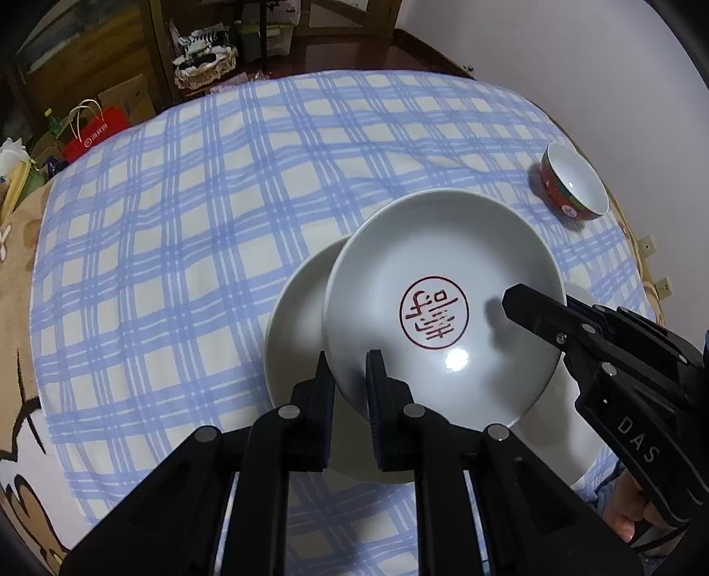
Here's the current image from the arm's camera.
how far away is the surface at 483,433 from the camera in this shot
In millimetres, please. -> 65 mm
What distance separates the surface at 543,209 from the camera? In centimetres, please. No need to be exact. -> 25 cm
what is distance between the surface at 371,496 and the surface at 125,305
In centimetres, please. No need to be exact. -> 24 cm
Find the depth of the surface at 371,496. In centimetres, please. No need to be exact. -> 15 cm
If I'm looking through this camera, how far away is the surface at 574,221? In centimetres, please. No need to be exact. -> 26 cm
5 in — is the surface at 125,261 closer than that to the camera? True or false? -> false
